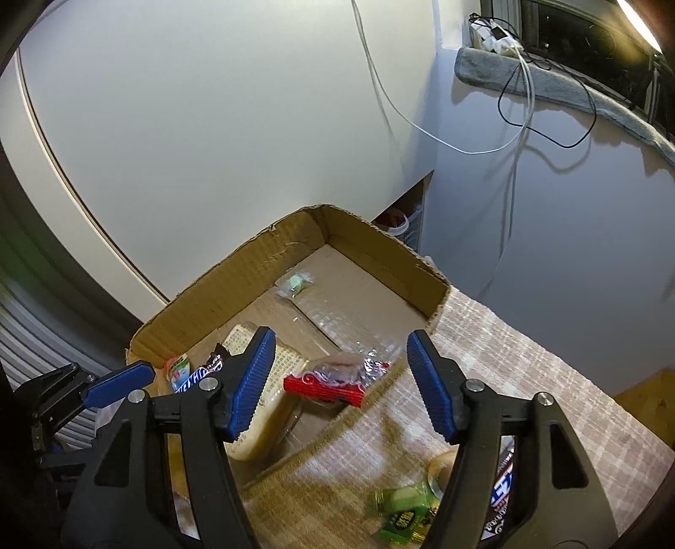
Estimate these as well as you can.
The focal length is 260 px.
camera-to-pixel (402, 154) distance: 479mm
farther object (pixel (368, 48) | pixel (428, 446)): Pixel (368, 48)
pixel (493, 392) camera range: 67mm
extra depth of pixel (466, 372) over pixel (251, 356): 100mm
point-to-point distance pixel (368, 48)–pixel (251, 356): 406mm
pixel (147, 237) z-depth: 217mm
